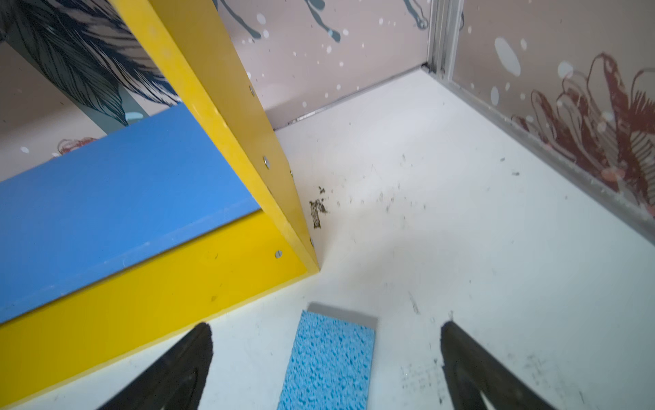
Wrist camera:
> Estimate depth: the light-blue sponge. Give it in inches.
8.3 inches.
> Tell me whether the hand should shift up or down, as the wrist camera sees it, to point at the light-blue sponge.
Down.
